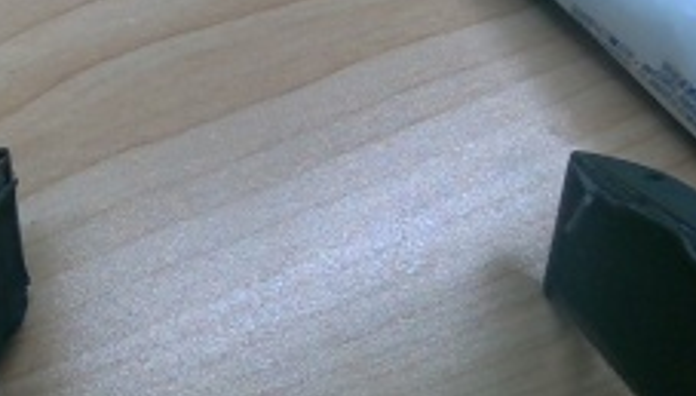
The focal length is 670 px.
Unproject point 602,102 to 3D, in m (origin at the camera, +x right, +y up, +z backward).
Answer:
(0.045, 0.017, -0.127)

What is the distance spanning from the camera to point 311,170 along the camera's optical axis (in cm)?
11.2

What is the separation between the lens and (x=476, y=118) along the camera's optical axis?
0.399 feet

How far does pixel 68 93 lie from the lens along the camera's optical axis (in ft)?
0.36

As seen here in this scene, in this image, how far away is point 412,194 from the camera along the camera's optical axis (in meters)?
0.11

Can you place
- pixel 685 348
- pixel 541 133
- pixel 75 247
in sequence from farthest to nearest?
pixel 541 133 > pixel 75 247 > pixel 685 348

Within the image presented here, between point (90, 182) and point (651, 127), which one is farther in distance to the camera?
point (651, 127)

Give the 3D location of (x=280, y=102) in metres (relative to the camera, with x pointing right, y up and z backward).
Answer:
(-0.012, 0.017, -0.117)

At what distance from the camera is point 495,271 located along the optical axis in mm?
110

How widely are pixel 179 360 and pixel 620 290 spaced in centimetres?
5.9

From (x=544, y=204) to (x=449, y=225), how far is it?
0.02m

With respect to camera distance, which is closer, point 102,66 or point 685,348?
point 685,348

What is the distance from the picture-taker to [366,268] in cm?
10.7

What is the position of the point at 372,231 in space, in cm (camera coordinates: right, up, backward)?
(0.4, -0.5, -10.9)

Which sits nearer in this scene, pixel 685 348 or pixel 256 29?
pixel 685 348

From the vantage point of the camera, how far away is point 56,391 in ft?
0.30

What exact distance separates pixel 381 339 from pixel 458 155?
0.04 m

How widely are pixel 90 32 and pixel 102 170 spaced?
29 mm

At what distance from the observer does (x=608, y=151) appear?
0.403ft

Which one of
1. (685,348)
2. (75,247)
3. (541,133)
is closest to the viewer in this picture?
(685,348)

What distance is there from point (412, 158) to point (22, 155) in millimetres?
66

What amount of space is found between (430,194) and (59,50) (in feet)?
0.23

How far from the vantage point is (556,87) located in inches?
5.00
